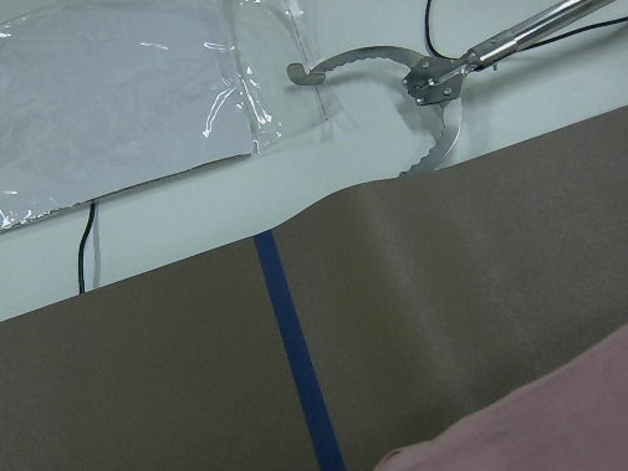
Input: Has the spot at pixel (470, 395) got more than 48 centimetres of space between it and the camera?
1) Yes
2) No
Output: 2)
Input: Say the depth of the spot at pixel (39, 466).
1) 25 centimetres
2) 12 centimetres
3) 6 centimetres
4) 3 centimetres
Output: 1)
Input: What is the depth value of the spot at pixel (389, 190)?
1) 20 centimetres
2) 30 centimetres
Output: 2)
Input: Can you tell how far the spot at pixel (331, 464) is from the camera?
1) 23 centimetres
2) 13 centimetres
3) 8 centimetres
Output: 1)
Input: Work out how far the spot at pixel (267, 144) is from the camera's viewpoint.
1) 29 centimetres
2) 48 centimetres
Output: 2)
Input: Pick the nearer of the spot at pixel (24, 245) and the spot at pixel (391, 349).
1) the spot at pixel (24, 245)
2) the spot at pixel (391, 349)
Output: 2)
